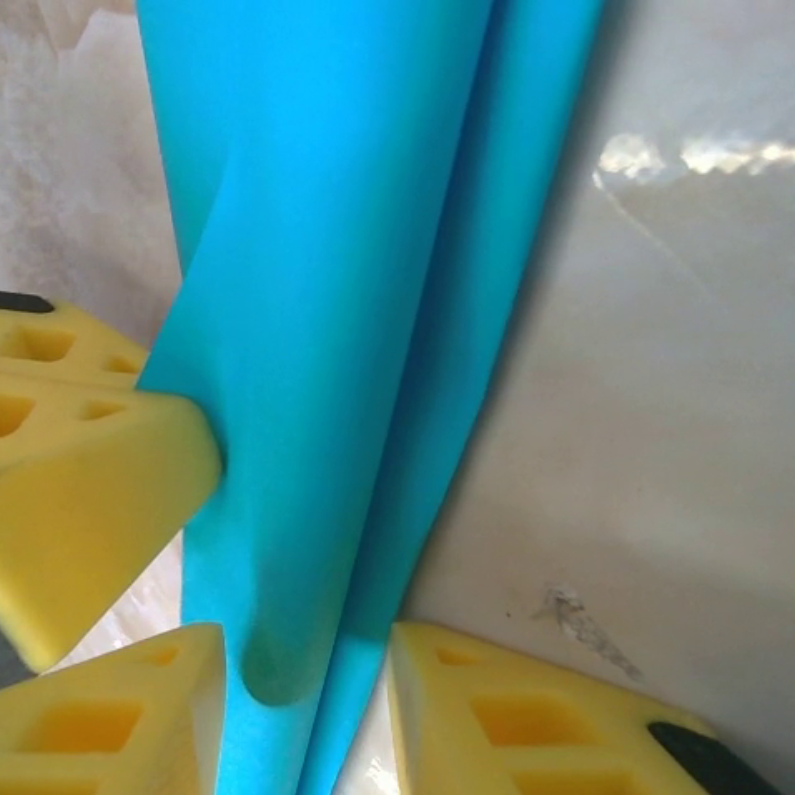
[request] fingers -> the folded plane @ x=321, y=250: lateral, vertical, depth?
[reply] 0.1 cm to the right, 5.8 cm up and 0.2 cm back
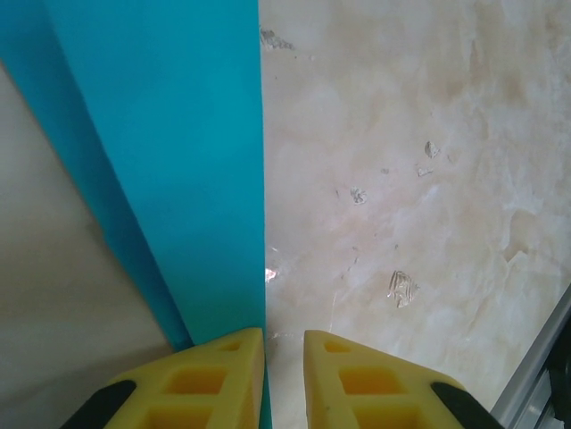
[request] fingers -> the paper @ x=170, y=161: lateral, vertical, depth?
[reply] 2.5 cm to the left, 4.9 cm up and 0.5 cm forward
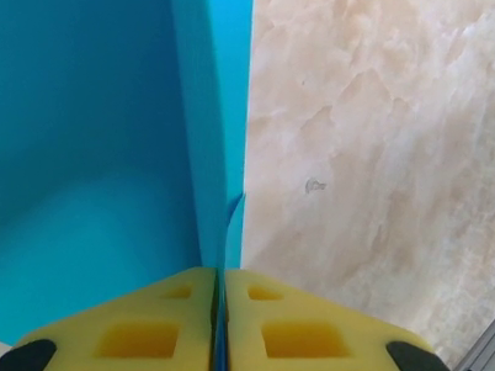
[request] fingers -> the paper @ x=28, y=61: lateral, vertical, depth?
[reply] 3.9 cm to the left, 3.9 cm up and 2.3 cm forward
